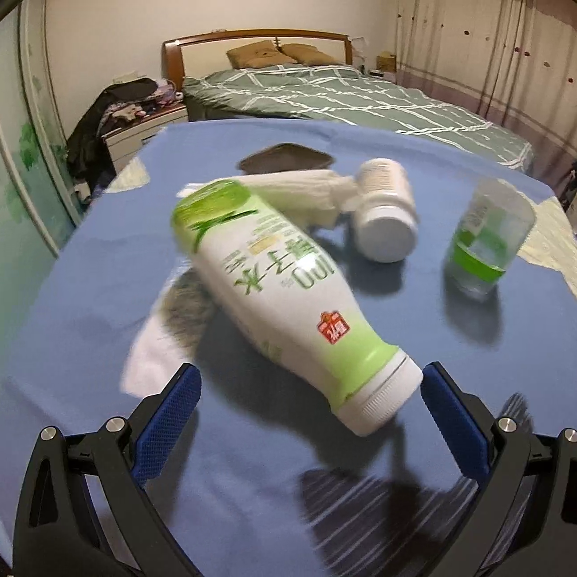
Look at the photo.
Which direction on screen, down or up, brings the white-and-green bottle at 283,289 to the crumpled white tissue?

up

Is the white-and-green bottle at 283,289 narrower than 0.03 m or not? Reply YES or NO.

NO

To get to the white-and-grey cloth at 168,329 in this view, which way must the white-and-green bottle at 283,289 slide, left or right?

left

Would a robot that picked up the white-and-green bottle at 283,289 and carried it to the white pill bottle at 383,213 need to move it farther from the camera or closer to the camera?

farther

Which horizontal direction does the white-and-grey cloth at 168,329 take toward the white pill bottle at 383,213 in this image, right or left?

right

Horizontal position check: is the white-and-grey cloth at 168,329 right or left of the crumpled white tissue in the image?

left

